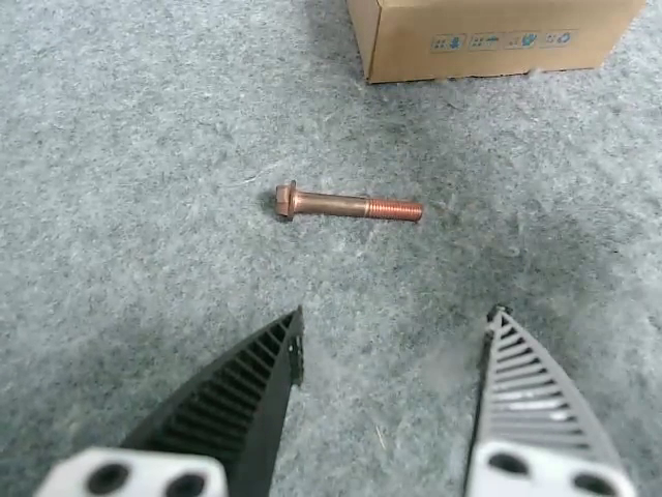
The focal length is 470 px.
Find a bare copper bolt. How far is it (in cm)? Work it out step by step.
Location: (347, 204)
Endpoints: (275, 199), (419, 203)
Size in the image = √((419 - 275)² + (203 - 199)²) = 144 px
True size ≈ 7.3 cm
Distance = focal length · true size / size in the image = 470 · 7.3 / 144 = 23.8 cm
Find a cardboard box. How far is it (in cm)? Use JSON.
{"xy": [498, 41], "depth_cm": 27.0}
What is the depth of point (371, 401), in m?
0.20
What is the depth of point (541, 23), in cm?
26.2
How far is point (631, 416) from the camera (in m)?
0.20
